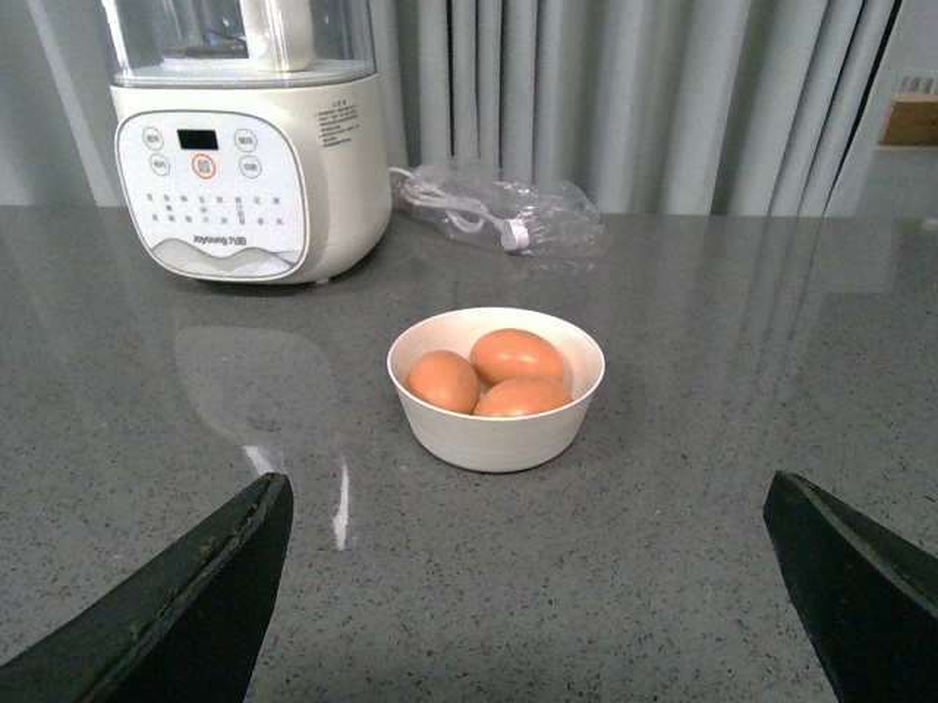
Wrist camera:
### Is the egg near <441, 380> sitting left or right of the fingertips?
left

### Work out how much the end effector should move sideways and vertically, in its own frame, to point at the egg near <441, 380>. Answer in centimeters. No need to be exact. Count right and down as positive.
[-2, 10]

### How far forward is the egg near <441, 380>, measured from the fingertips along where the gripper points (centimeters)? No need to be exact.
19

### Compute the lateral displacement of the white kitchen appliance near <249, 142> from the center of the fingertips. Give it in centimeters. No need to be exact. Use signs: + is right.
-17

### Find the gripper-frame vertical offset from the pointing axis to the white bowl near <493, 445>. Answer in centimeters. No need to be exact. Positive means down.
11

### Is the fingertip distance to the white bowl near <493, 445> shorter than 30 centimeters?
yep

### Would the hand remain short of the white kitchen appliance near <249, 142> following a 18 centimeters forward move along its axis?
yep

